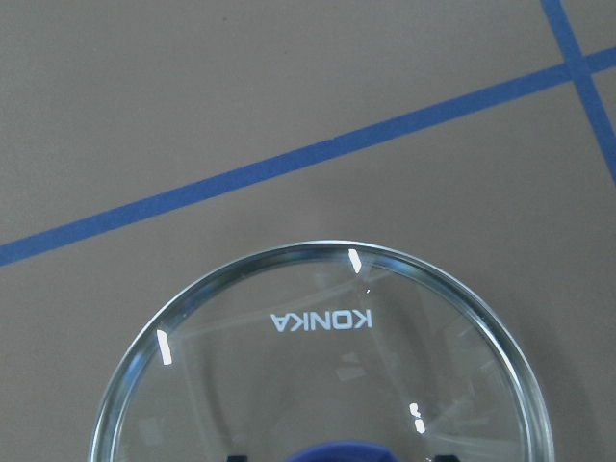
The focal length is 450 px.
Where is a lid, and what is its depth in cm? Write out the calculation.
Position in the image: (330, 350)
Edges: (127, 351), (520, 351)
Apparent span = 520 - 127 = 393 px
True span ≈ 17.2 cm
Depth = focal length · true span / apparent span = 450 · 17.2 / 393 = 19.7 cm
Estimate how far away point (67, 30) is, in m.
0.234
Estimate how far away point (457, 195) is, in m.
0.225
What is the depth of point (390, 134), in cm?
22.8
